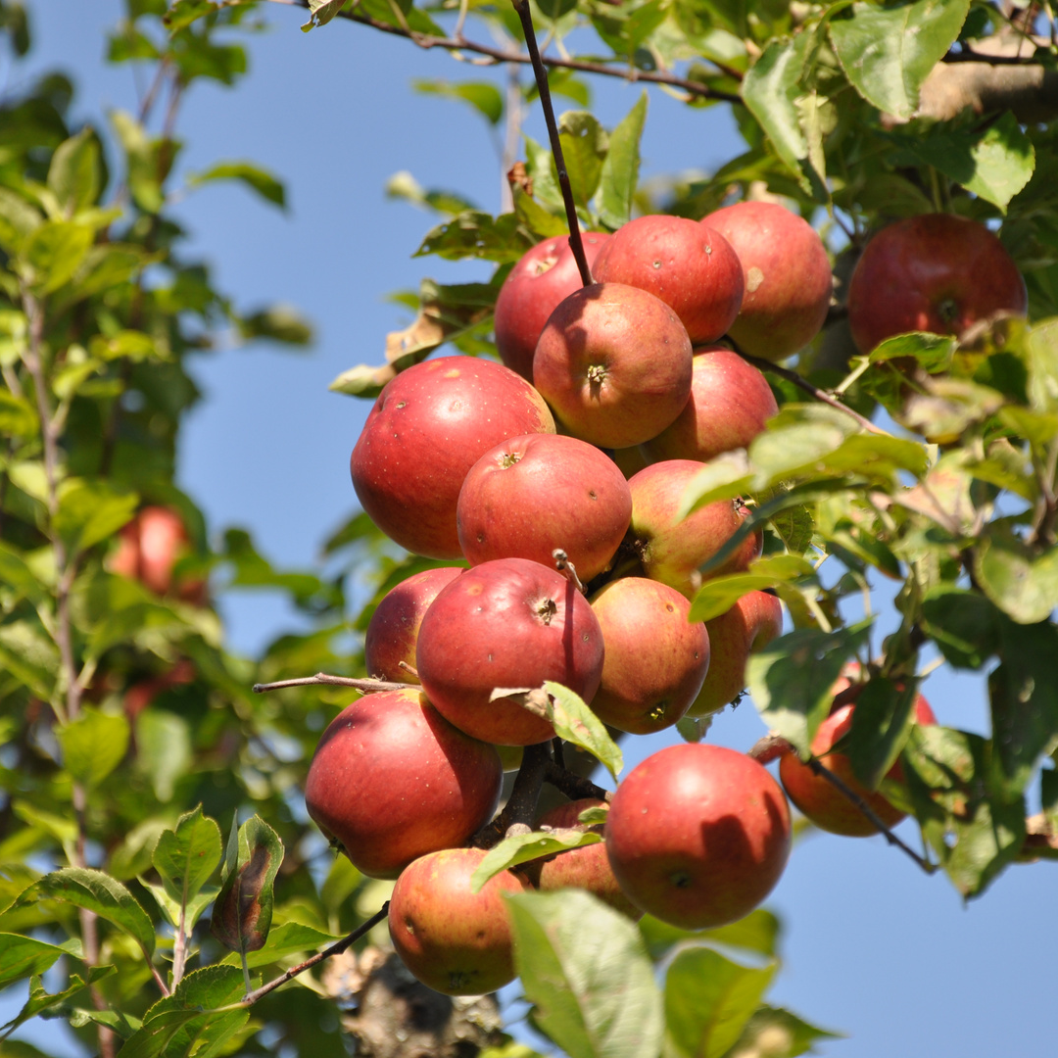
[INFO] range to the red apple at (437, 445) (mm): 599
[INFO] the cluster of apples depth (from camera) (mm): 592
[INFO] real distance the red apple at (437, 445) to the cluster of apples at (585, 585) (mm): 75
[INFO] pixel (182, 876) depth value (mm): 606
[INFO] measured depth of pixel (908, 38) (mm): 637
[INFO] pixel (642, 397)–pixel (182, 876) distance (mm): 244
